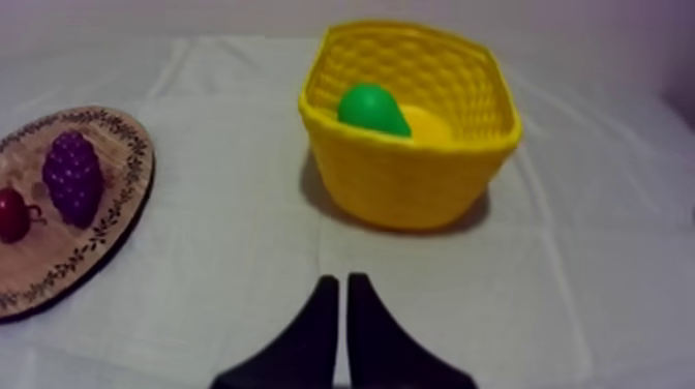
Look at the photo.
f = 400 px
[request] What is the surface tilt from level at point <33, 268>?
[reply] 9°
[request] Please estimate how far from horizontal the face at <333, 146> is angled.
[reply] 78°
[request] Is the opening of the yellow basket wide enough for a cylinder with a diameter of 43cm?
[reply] No
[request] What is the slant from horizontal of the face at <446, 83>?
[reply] 79°
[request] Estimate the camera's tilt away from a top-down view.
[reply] 44°
